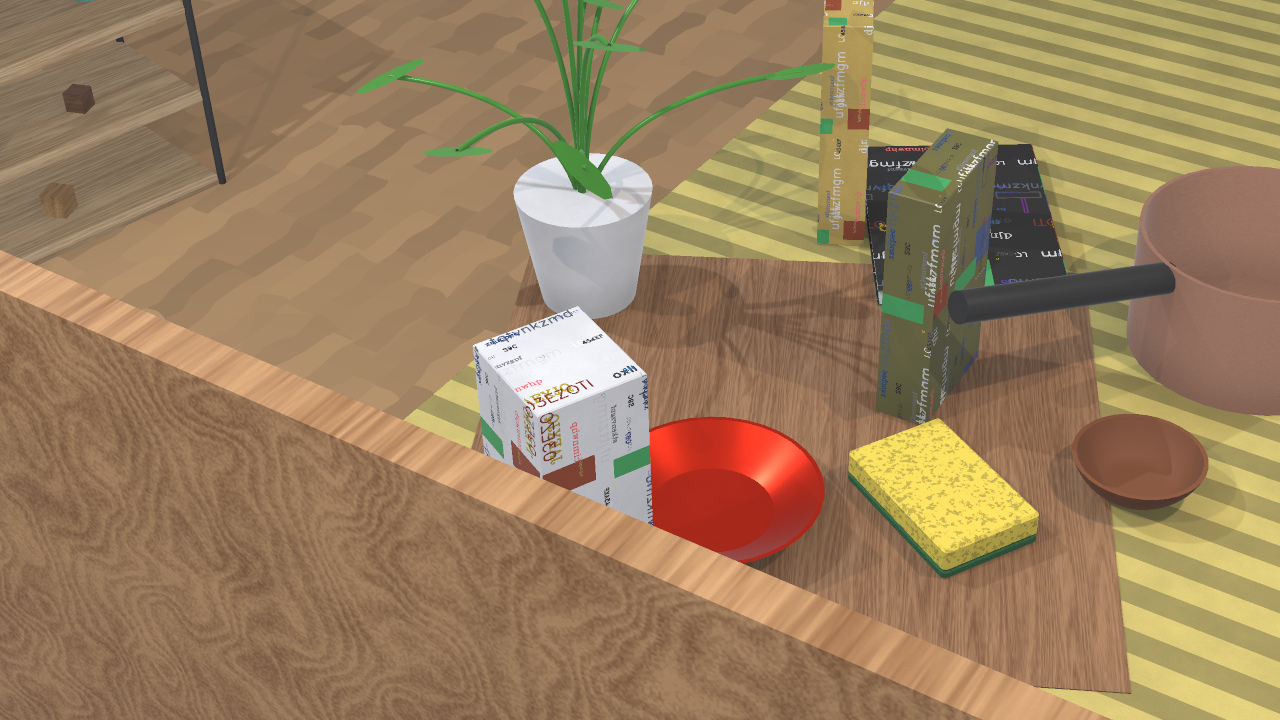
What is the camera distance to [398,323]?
8.166ft

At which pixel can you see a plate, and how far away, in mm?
[733,486], 1217 mm

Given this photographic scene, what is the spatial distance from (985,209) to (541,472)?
1.327ft

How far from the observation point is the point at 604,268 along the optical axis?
1343mm

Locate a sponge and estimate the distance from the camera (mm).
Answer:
[942, 497], 1172 mm

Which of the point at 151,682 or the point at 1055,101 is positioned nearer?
the point at 151,682

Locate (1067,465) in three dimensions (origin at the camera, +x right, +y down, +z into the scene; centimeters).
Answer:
(28.1, 6.9, 122.9)

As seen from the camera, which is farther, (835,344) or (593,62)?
(593,62)

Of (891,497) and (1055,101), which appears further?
(1055,101)

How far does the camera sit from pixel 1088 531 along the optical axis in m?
1.178

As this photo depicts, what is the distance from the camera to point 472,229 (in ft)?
8.743

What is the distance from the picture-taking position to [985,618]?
44.12 inches

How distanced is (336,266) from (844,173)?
1328mm

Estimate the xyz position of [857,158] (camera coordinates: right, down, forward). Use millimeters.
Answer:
(163, -151, 1396)

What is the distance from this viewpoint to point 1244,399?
1.259m

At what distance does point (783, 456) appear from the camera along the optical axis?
4.005 ft

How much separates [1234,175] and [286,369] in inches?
55.13

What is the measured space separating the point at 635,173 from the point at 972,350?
10.84 inches

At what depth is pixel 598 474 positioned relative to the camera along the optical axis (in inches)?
40.05
